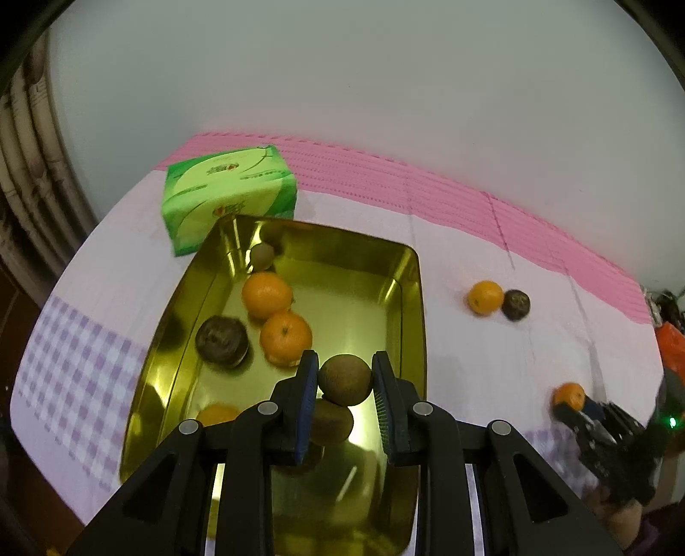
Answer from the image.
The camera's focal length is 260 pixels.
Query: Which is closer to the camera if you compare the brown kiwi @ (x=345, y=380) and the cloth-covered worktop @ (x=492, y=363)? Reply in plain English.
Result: Between the cloth-covered worktop @ (x=492, y=363) and the brown kiwi @ (x=345, y=380), the nearer to the camera turns out to be the brown kiwi.
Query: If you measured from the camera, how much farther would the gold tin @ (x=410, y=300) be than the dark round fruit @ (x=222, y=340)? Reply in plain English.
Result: The depth offset of the gold tin @ (x=410, y=300) relative to the dark round fruit @ (x=222, y=340) is 4.1cm.
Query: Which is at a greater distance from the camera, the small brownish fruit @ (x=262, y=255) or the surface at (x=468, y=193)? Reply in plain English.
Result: Looking at the small brownish fruit @ (x=262, y=255) and the surface at (x=468, y=193), the one further back is the surface at (x=468, y=193).
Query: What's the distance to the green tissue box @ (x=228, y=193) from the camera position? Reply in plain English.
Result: Looking through the camera, the green tissue box @ (x=228, y=193) is about 21.2cm away.
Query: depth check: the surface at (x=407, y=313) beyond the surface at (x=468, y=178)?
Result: nope
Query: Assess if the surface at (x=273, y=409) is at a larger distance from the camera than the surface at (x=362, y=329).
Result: nope
